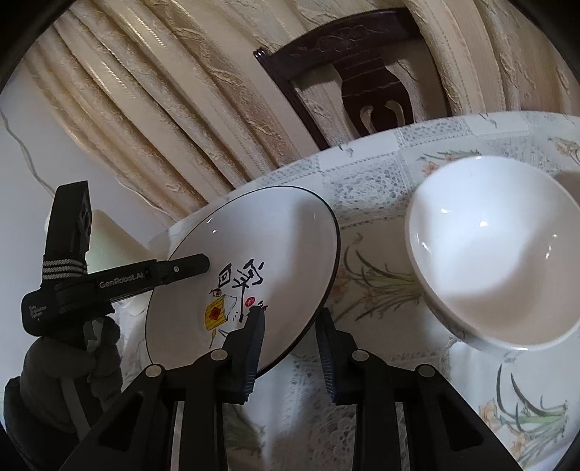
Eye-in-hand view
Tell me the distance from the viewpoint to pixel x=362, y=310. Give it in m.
0.140m.

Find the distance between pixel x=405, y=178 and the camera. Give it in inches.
7.5in.

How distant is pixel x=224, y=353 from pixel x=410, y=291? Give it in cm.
11.5cm.

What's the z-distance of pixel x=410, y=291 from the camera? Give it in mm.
129mm.

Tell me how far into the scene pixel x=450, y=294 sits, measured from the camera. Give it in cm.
11.2cm.

